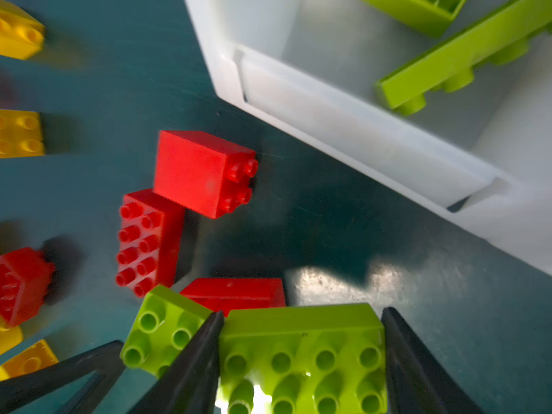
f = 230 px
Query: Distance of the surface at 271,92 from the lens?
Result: Around 0.084 m.
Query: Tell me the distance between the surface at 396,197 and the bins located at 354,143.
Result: Just about 0.051 m.
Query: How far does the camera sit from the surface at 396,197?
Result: About 0.114 m from the camera.
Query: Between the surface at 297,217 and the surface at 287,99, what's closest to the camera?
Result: Should be the surface at 287,99.
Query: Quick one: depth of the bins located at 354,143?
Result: I'd estimate 0.080 m.
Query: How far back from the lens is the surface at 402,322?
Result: Its depth is about 0.083 m.
